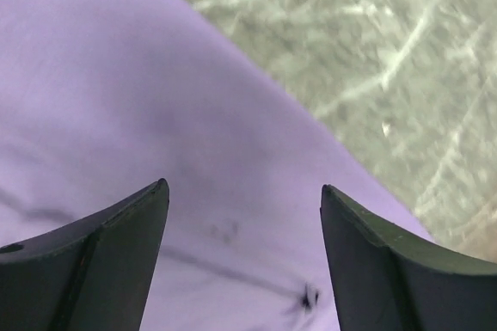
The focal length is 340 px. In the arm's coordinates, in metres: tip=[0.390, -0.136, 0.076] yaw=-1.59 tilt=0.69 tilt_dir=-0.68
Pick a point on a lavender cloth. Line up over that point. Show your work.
Lavender cloth: at (115, 92)
Where the gripper would land: (199, 145)
Offset right in the image: about -0.043 m
Offset up in the image: about 0.035 m
Image right, in the arm's axes = (cos(yaw), sin(yaw)) = (cos(-1.59), sin(-1.59)) = (-0.019, -1.000)
Image up, in the arm's axes = (-sin(yaw), cos(yaw)) = (1.000, -0.019)
Move = offset right * image right + offset up * image up = -0.043 * (-0.019, -1.000) + 0.035 * (1.000, -0.019) = (0.036, 0.042) m
Goal = tip + move = (0.390, -0.136) + (0.036, 0.042) = (0.426, -0.094) m
Distance to move = sqrt(0.036^2 + 0.042^2) = 0.055 m
Already lined up (within 0.02 m)? 0.055 >= 0.02, so no
